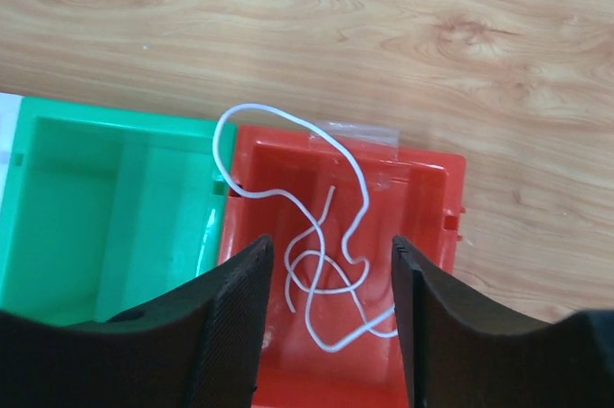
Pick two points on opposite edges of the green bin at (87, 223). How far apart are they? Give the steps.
Physical span: about 12.1 cm
Edge pixels: (1, 203), (219, 235)
Span in pixels = sqrt((219 - 1)^2 + (235 - 203)^2) = 220 px
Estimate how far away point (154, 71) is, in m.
0.289
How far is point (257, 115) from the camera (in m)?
0.284
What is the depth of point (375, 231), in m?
0.272
